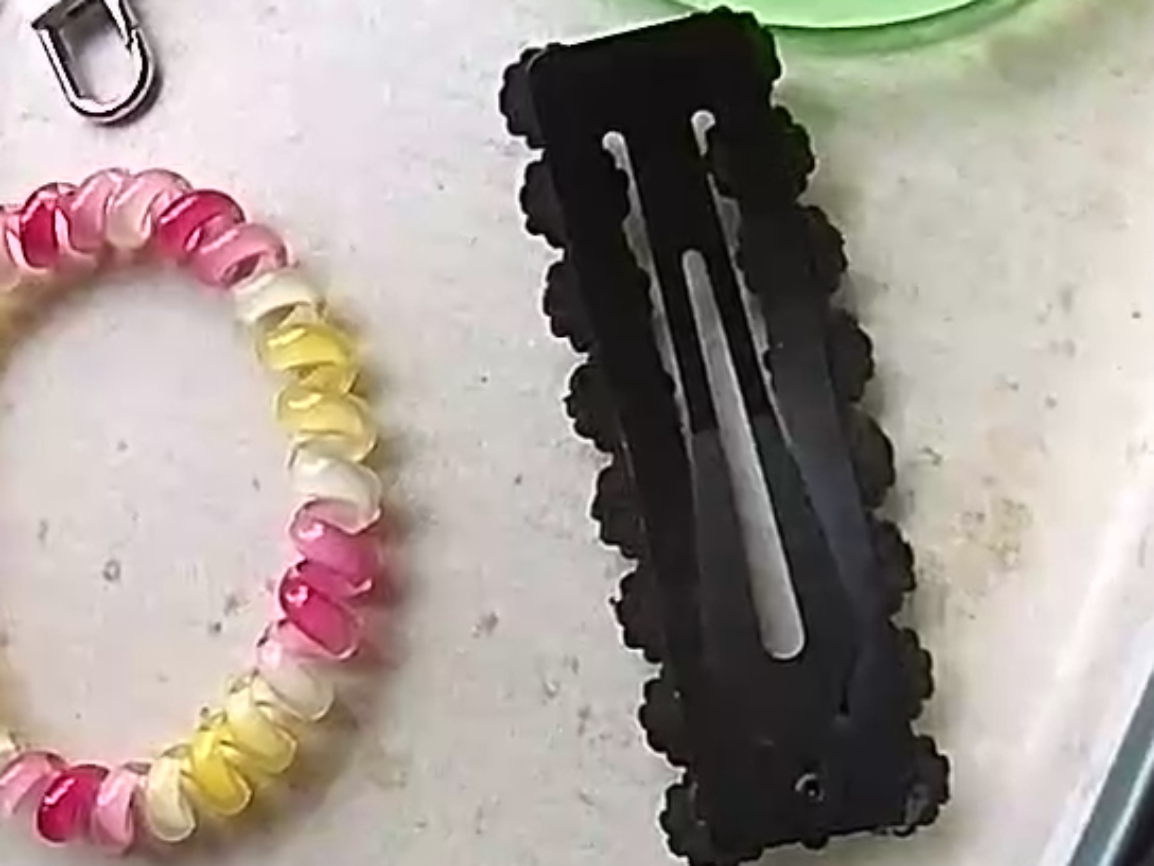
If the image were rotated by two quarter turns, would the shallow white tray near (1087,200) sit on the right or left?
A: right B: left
B
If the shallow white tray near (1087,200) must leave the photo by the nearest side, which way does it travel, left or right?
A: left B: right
B
